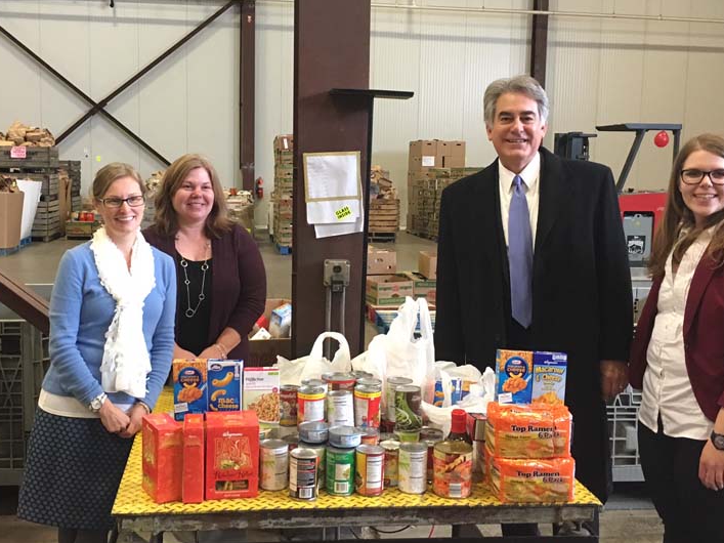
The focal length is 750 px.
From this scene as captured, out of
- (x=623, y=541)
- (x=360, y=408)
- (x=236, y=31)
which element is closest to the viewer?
(x=360, y=408)

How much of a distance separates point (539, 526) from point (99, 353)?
1.89 m

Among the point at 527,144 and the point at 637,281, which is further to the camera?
the point at 637,281

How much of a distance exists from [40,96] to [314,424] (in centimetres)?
1051

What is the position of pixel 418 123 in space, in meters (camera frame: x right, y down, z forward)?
(0.89, -2.37, 11.93)

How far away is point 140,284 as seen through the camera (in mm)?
2050

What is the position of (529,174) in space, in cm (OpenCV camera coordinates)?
(50, -29, 226)

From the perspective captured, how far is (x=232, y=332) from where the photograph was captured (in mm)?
2510

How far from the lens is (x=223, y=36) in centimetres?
1104

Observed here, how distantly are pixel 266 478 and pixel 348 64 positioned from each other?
1.68 m

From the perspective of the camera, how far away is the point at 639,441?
2158mm

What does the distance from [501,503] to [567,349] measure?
2.29 feet

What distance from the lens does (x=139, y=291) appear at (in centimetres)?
204

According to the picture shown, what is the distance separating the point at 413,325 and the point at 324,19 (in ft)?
4.40

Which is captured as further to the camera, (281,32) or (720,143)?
(281,32)

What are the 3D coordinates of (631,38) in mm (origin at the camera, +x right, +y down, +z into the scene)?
(4319, -3753, 12183)

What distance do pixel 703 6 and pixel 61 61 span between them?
10116mm

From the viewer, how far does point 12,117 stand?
1069 cm

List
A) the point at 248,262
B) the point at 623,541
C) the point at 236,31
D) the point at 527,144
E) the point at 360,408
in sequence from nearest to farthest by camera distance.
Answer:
the point at 360,408, the point at 527,144, the point at 248,262, the point at 623,541, the point at 236,31

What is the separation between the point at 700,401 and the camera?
194 centimetres

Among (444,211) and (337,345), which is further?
(337,345)

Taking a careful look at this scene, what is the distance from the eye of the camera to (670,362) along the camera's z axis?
2005mm

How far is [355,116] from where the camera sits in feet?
9.22
